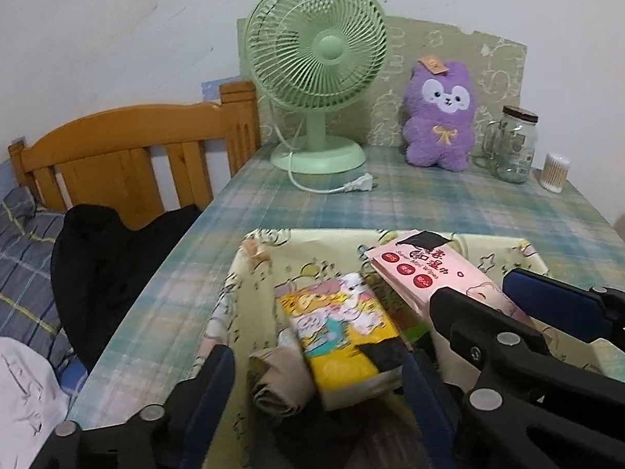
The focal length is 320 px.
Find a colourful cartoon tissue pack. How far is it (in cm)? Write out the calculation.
Position in the image: (351, 344)
Edge pixels: (305, 355), (389, 318)
Apparent span = sqrt((389 - 305)^2 + (355 - 318)^2) = 92 px
Physical span: about 4.6 cm
Distance = focal length * physical span / apparent span = 320 * 4.6 / 92 = 16.0 cm
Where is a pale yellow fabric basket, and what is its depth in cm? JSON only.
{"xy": [271, 258], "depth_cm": 20.1}
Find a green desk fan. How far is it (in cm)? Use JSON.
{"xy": [317, 34], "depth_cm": 33.7}
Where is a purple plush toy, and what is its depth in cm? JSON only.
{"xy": [440, 104], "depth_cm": 47.8}
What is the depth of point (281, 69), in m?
0.364
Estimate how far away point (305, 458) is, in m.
0.152
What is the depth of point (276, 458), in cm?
16.2
